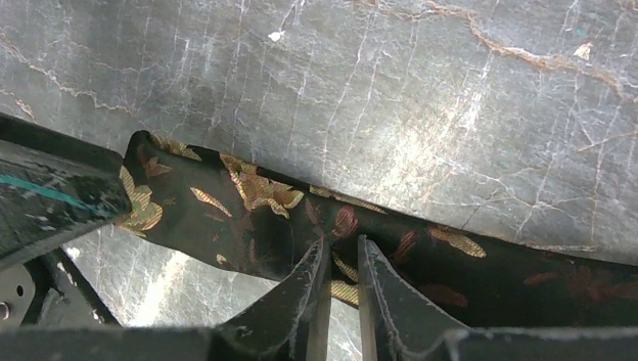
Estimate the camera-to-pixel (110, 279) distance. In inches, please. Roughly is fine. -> 9 inches
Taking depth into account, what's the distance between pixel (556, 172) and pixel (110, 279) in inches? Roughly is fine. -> 8 inches
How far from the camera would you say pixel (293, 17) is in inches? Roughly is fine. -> 7 inches
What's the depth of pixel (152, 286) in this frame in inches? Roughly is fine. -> 8 inches
